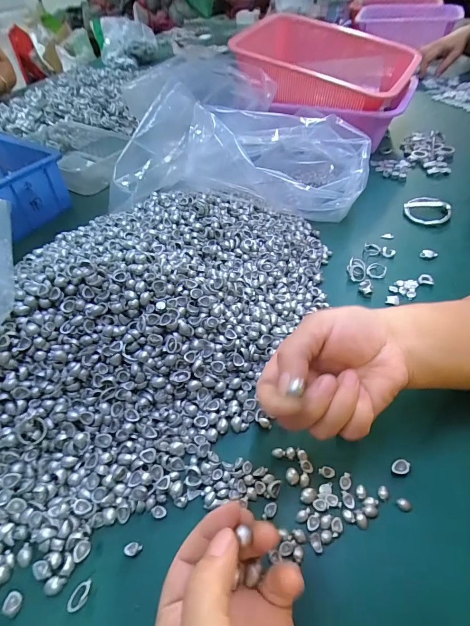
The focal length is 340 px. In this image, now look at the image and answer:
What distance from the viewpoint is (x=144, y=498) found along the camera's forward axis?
0.252m

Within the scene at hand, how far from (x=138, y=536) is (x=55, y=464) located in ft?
0.278

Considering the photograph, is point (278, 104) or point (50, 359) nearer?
point (50, 359)

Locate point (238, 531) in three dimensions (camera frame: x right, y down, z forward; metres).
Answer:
(0.002, 0.116, 0.181)

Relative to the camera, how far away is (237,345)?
32.4cm

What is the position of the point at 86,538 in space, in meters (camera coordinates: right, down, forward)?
(-0.104, 0.157, 0.237)

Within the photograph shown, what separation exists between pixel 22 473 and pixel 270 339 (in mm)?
232

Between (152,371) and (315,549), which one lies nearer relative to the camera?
(315,549)

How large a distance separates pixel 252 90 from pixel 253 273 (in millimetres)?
351

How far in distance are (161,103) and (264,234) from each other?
22.3cm

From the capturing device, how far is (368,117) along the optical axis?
517mm

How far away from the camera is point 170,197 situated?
431 mm

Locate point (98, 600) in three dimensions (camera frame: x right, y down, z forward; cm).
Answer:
(-8.7, 18.3, 21.7)

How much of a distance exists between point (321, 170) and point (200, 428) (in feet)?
1.479

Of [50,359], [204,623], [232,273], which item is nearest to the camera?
[204,623]

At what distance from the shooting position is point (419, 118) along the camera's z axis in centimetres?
65.1

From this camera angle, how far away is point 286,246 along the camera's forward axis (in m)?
0.413

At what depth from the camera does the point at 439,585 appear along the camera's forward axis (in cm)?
21.3

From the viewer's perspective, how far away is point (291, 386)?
0.659ft

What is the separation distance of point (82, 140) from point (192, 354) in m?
0.635

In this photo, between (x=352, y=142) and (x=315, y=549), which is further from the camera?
(x=352, y=142)

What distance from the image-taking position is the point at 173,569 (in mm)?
180

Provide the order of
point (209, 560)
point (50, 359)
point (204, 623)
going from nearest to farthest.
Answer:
1. point (204, 623)
2. point (209, 560)
3. point (50, 359)
